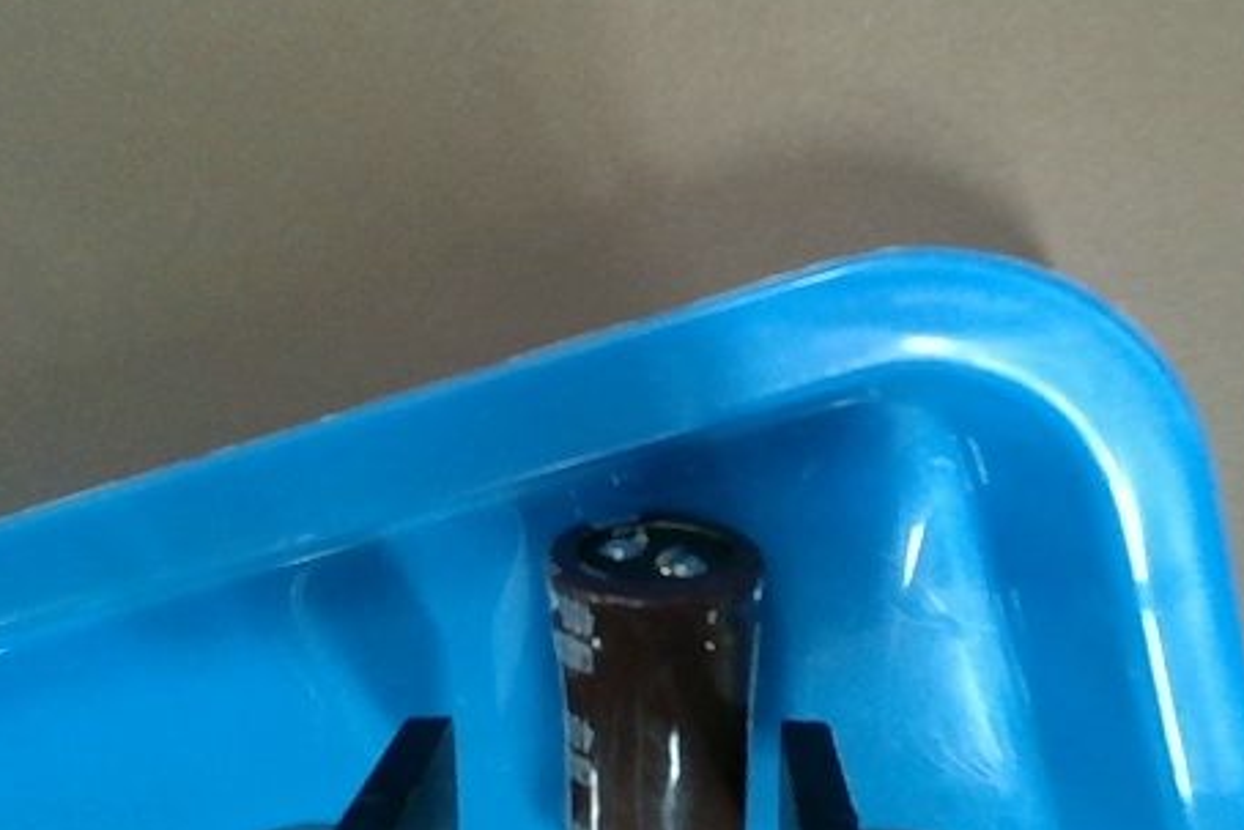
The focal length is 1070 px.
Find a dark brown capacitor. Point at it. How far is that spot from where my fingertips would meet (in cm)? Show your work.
Where the fingertips would meet: at (613, 815), depth: about 16.4 cm
Dark brown capacitor: at (656, 760), depth: about 13.7 cm
Forward = object depth - fingertip depth = 13.7 - 16.4 = -2.7 cm
Right of the fingertips: about 0.7 cm
Down from the fingertips: about -1.8 cm
Straight-line distance = sqrt(forward^2 + right^2 + down^2) = sqrt((-2.7)^2 + 0.7^2 + (-1.8)^2) = 3.3 cm
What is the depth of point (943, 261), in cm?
11.7
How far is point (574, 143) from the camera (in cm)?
14.8
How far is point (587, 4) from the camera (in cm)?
14.2
